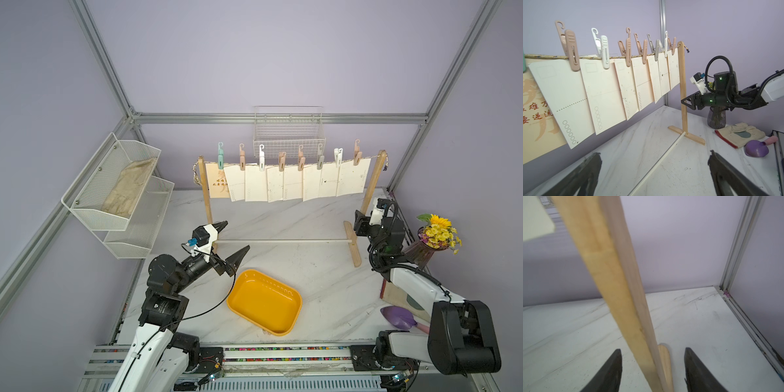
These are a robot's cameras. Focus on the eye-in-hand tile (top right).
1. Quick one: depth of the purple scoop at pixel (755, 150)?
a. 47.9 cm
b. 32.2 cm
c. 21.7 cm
a
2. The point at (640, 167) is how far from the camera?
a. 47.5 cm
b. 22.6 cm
a
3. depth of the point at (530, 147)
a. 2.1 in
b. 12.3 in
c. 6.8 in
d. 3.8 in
c
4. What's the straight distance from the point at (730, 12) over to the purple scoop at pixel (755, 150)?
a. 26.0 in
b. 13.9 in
a
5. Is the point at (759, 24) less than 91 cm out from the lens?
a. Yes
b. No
a
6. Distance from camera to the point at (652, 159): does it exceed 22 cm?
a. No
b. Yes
b
